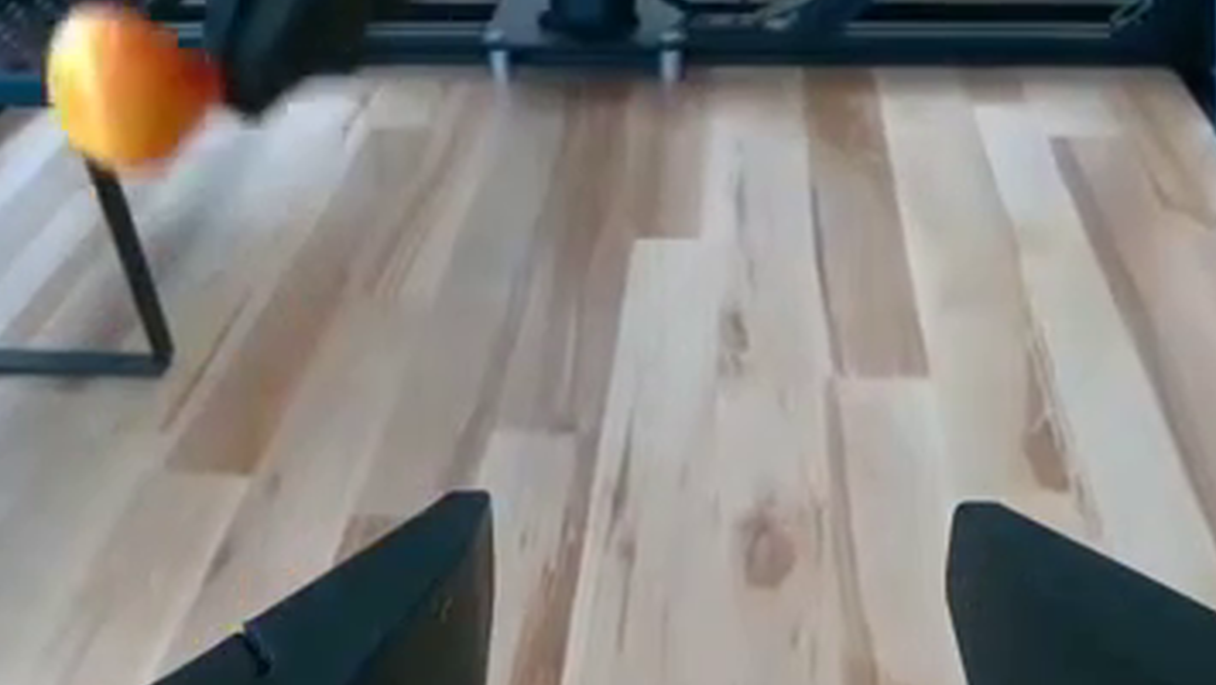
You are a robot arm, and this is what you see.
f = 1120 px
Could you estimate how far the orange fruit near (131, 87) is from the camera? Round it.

Roughly 22 cm from the viewpoint.

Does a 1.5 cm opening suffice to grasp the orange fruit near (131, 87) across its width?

Nope.

